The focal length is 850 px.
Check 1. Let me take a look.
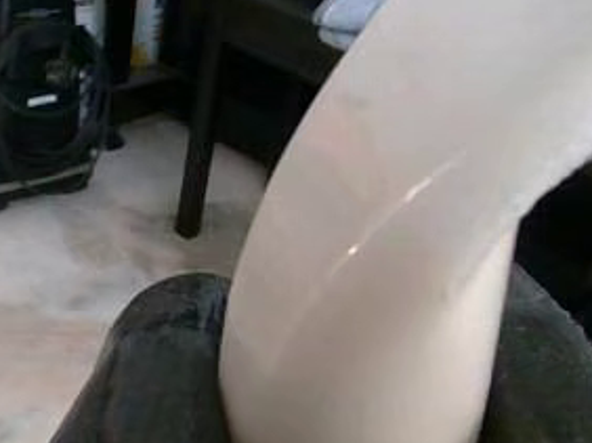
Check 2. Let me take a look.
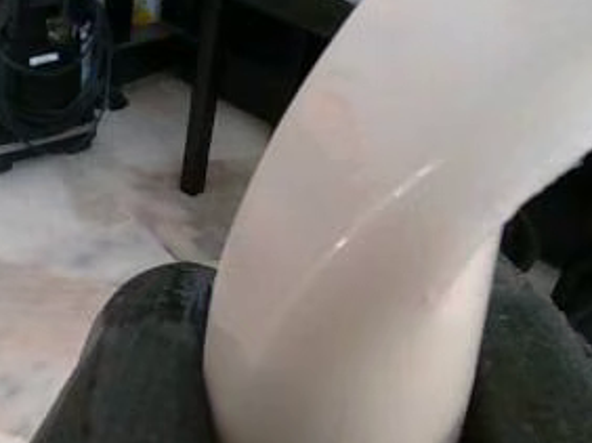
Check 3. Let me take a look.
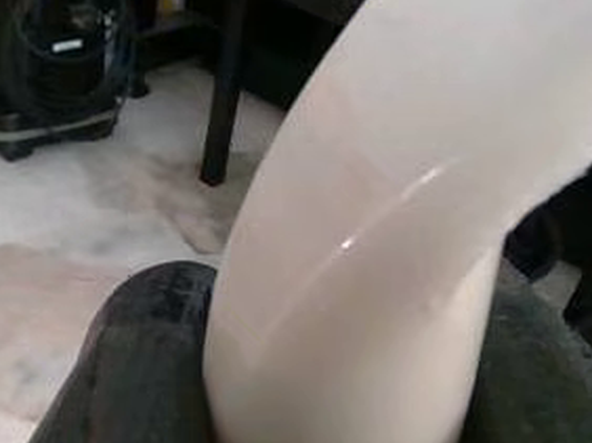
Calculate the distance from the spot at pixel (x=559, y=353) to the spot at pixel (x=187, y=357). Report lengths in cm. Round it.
3
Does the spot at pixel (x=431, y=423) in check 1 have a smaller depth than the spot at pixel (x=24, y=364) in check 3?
Yes.
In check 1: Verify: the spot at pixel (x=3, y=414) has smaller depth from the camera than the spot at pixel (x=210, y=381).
No.
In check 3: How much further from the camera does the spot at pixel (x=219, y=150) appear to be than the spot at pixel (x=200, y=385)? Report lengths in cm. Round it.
139
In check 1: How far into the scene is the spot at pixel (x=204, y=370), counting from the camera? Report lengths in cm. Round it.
7
